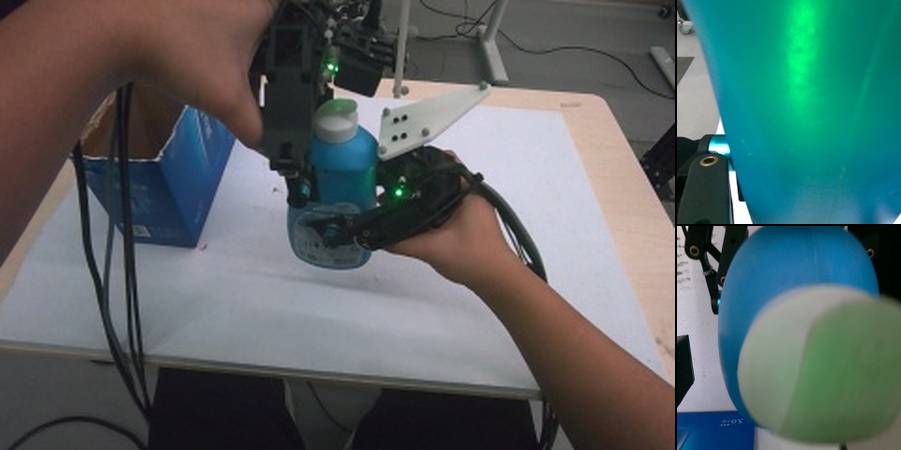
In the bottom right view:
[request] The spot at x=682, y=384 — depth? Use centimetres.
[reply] The depth is 8 cm.
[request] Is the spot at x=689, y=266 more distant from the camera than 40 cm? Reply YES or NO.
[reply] NO.
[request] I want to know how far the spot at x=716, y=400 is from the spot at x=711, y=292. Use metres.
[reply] I'd say 0.24 m.
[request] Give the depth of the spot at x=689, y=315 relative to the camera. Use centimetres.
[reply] That's 29 cm.
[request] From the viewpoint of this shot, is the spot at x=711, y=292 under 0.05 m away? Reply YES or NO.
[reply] NO.
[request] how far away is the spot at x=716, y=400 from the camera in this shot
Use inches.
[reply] I'd estimate 13 in.
